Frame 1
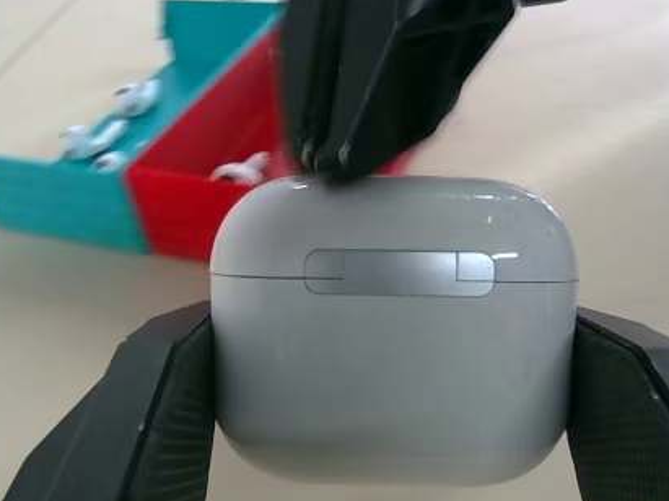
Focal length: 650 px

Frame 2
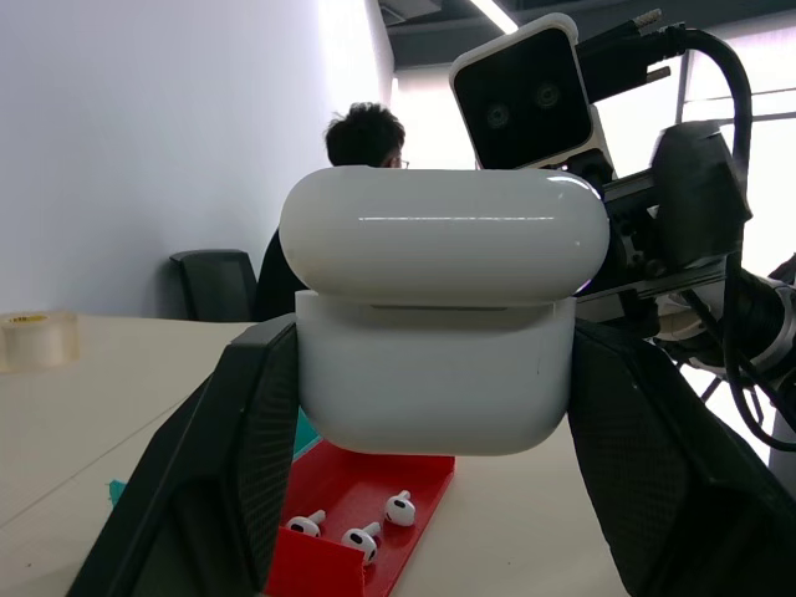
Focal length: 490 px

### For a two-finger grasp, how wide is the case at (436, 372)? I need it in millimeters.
50mm.

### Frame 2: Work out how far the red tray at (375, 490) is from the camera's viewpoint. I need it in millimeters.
338mm.

